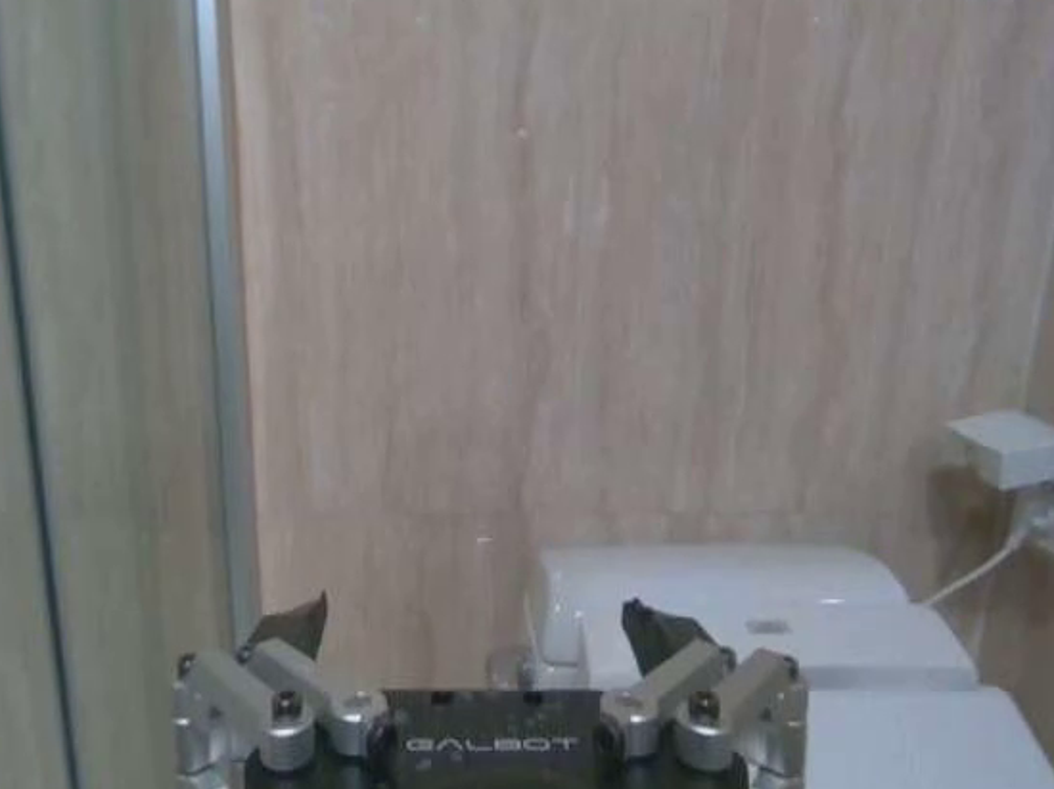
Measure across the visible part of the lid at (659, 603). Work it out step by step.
True size ≈ 41.6 cm
Edge pixels: (527, 607), (905, 597)
Size in pixels = √((905 − 527)² + (607 − 597)²) = 378 px
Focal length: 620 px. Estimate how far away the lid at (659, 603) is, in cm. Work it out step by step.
Distance from the camera = focal length × true size ÷ size in pixels = 620 × 41.6 ÷ 378 = 68.2 cm
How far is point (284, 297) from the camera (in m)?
0.796
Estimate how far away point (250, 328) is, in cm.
80.3
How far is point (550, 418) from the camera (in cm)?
83.5
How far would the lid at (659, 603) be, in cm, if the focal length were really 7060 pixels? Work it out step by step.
Distance from the camera = focal length × true size ÷ size in pixels = 7060 × 41.6 ÷ 378 = 777.0 cm
